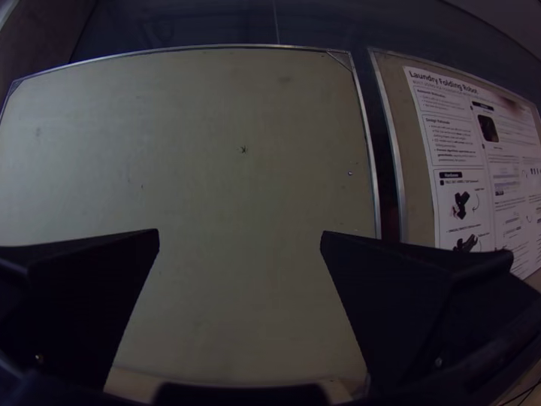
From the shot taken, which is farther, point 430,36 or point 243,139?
point 430,36

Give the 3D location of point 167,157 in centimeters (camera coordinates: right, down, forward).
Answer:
(-29.1, -12.6, 68.7)

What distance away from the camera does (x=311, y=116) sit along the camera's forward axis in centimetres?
74.2

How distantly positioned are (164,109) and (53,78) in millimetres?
607

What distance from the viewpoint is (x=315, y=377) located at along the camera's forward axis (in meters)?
0.614

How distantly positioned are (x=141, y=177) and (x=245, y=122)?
0.343 metres

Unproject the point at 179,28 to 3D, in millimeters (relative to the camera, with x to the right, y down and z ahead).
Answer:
(-560, -1115, 1303)

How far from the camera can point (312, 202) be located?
2.287 feet

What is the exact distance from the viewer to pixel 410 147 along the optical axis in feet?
2.386

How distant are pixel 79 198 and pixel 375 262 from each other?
0.837 meters

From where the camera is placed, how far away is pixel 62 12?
1335 mm

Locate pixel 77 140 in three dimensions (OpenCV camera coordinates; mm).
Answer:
(-639, -194, 667)

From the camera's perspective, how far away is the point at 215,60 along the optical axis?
0.756 m

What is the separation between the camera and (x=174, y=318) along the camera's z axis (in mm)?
616

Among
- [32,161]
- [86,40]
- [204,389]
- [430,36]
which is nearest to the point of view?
[204,389]

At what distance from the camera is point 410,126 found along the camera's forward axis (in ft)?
2.427

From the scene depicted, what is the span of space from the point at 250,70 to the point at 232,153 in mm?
299

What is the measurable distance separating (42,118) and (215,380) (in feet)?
3.586

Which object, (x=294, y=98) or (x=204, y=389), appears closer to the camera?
(x=204, y=389)

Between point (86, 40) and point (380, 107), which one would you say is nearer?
point (380, 107)

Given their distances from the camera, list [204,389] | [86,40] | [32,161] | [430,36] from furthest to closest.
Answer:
[86,40] → [430,36] → [32,161] → [204,389]

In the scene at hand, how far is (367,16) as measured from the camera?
45.62 inches

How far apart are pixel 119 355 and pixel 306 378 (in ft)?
1.780
